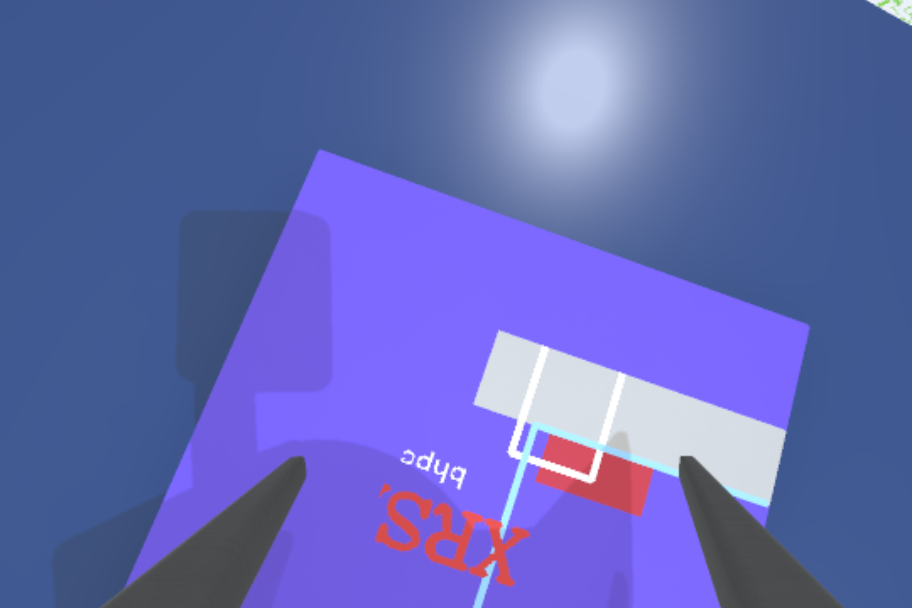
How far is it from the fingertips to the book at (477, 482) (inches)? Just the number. 1.0
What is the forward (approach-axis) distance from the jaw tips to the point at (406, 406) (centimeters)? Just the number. 2.8
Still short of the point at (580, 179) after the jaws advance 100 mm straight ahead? No.
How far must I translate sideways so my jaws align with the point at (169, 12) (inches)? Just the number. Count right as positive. -3.8
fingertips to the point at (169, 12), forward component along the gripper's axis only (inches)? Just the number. 3.8
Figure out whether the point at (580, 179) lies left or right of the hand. right
